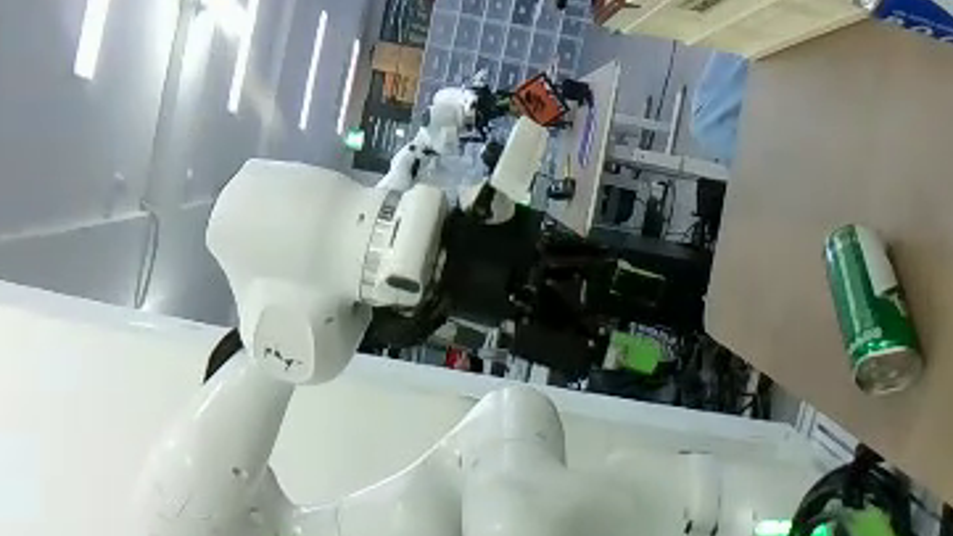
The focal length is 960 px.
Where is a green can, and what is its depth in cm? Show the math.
Location: (875, 310)
Endpoints: (838, 319), (904, 297)
Size in the image = √((904 - 838)² + (319 - 297)²) = 70 px
Actual size ≈ 4.9 cm
Depth = focal length × actual size / size in the image = 960 × 4.9 / 70 = 67.2 cm
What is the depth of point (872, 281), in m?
0.649
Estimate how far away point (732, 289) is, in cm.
106.2
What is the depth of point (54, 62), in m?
2.746
